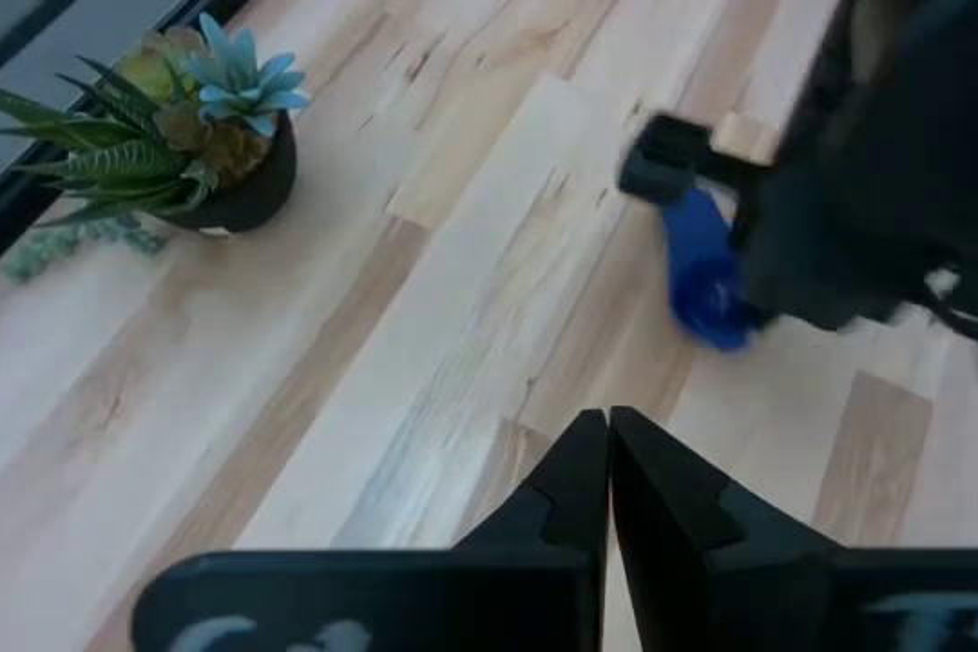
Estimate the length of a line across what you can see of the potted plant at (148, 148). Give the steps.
Physical size ≈ 12.4 cm
Endpoints: (48, 182), (300, 97)
Size in the image = √((300 − 48)² + (182 − 97)²) = 266 px
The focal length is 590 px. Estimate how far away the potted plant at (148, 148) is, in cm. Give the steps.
Distance from the camera = focal length × physical size ÷ size in the image = 590 × 12.4 ÷ 266 = 27.5 cm
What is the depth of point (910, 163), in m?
0.16
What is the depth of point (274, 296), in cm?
35.0
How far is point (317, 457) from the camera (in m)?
0.32
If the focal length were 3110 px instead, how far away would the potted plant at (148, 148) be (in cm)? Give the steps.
Distance from the camera = focal length × physical size ÷ size in the image = 3110 × 12.4 ÷ 266 = 145.0 cm
